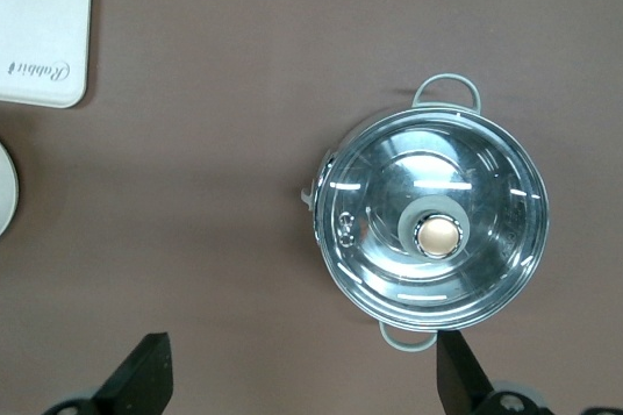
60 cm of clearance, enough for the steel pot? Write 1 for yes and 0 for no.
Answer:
1
